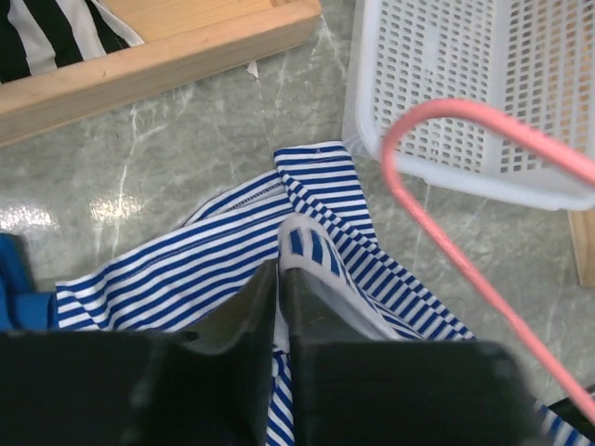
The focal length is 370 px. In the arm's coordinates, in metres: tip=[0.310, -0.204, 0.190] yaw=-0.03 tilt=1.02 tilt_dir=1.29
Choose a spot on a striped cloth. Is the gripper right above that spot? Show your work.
Striped cloth: pixel (258, 216)
Where the gripper would land: (216, 263)
Gap right in the picture ~ 0.037 m
Gap up in the picture ~ 0.041 m
Picture right, in the arm's axes = (cos(yaw), sin(yaw)) = (cos(-0.03), sin(-0.03)) = (1.000, -0.030)
Picture up, in the arm's axes = (-sin(yaw), cos(yaw)) = (0.030, 1.000)
Move = gap right * picture right + gap up * picture up = 0.037 * (1.000, -0.030) + 0.041 * (0.030, 1.000) = (0.038, 0.040) m
Goal = tip + move = (0.310, -0.204) + (0.038, 0.040) = (0.348, -0.164) m
Distance to move = sqrt(0.038**2 + 0.040**2) = 0.055 m
Lined up (within 0.02 m)? 0.055 >= 0.02, so no
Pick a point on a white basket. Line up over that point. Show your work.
White basket: pixel (515, 56)
Where the gripper would land: (216, 263)
Gap right in the picture ~ 0.328 m
Gap up in the picture ~ 0.240 m
Picture right, in the arm's axes = (cos(yaw), sin(yaw)) = (cos(-0.03), sin(-0.03)) = (1.000, -0.030)
Picture up, in the arm's axes = (-sin(yaw), cos(yaw)) = (0.030, 1.000)
Move = gap right * picture right + gap up * picture up = 0.328 * (1.000, -0.030) + 0.240 * (0.030, 1.000) = (0.335, 0.230) m
Goal = tip + move = (0.310, -0.204) + (0.335, 0.230) = (0.645, 0.026) m
Distance to move = sqrt(0.335**2 + 0.230**2) = 0.406 m
Lined up to begin with (within 0.02 m)? 0.406 >= 0.02, so no
